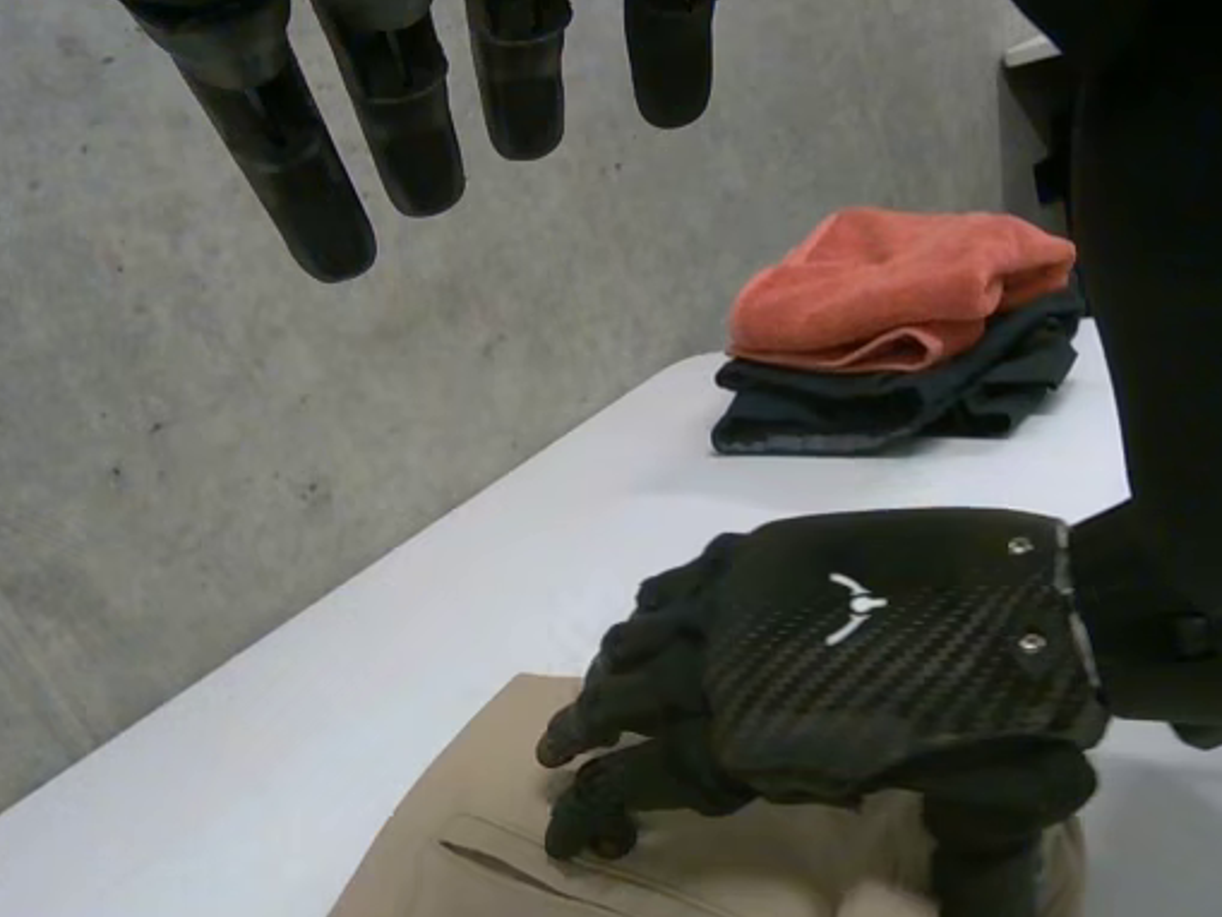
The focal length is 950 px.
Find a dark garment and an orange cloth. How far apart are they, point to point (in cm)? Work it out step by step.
Dark garment: pixel (788, 411), depth ≈ 67.0 cm
Orange cloth: pixel (884, 289), depth ≈ 61.0 cm
Offset across the image ≈ 9.4 cm
Depth offset = 67.0 − 61.0 = 6.0 cm
Distance = √(offset across the image² + depth offset²) = √(9.4² + 6.0²) = 11.2 cm
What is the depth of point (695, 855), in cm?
30.7
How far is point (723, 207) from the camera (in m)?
1.08
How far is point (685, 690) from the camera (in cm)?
26.5
